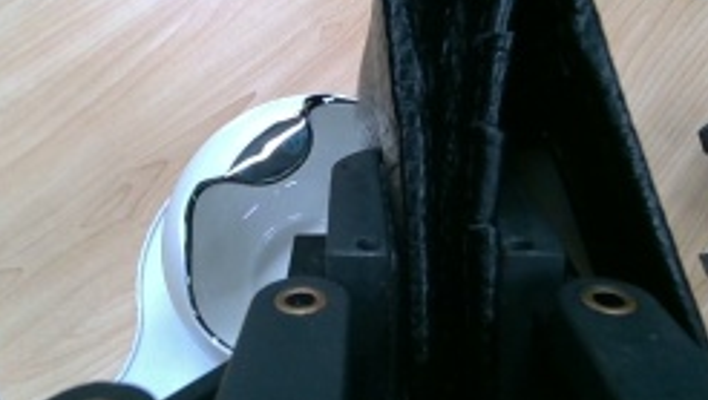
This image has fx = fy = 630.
Question: Is point (x=174, y=61) nearer the camera than point (x=263, y=185) is?
Answer: no

Question: Determine whether point (x=153, y=297) is positioned at a distance of less than 26 inches from the camera.
Answer: yes

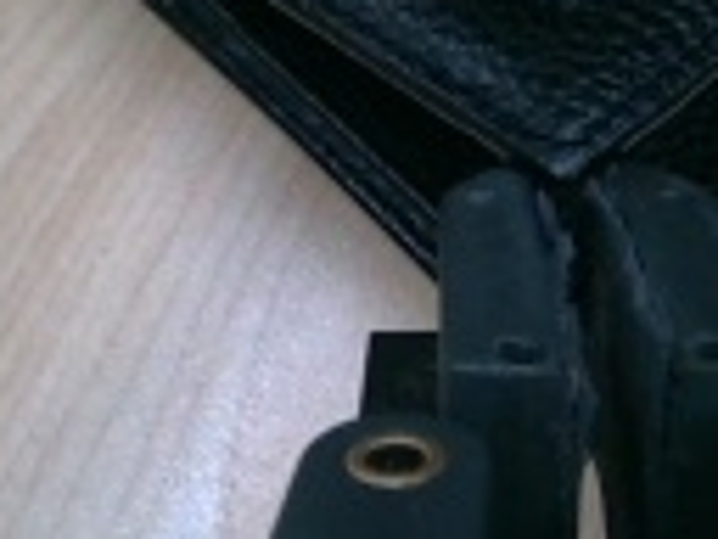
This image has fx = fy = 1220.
Question: Is point (x=490, y=103) nearer the camera than point (x=445, y=468) is?
Answer: no

Question: Determine whether point (x=171, y=300) is positioned at a distance of less than 10 inches from the camera.
Answer: yes

